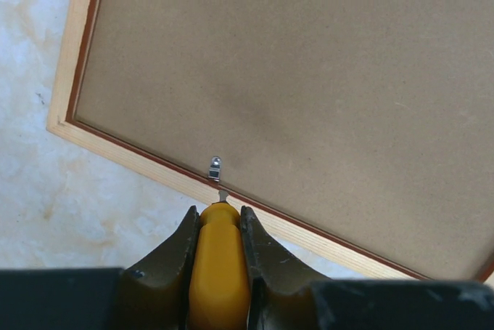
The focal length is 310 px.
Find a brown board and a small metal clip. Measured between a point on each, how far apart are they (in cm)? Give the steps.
Brown board: at (351, 99), depth ≈ 19.6 cm
Small metal clip: at (216, 161), depth ≈ 22.5 cm
Difference in the image plane ≈ 9.3 cm
Depth difference = 22.5 - 19.6 = 2.9 cm
Straight-line distance = sqrt(difference in the image plane^2 + depth difference^2) = sqrt(9.3^2 + 2.9^2) = 9.7 cm
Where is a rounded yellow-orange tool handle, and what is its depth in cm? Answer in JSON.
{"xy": [218, 283], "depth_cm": 8.6}
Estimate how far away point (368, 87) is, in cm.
19.2
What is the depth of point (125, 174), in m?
0.251
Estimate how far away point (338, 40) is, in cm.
18.8
